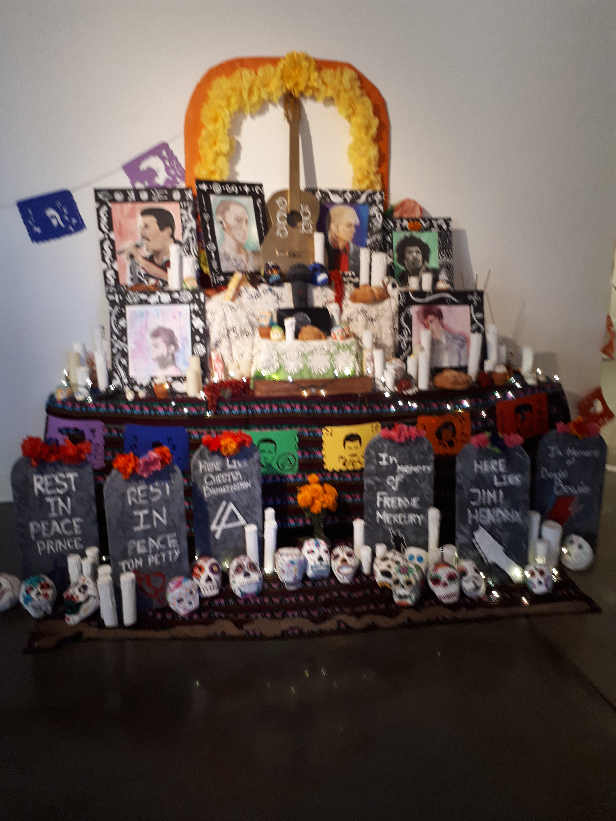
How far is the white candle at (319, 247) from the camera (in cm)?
335.6
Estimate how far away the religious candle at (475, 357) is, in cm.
332.3
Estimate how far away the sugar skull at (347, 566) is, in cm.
282.4
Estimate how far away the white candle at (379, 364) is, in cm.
335.0
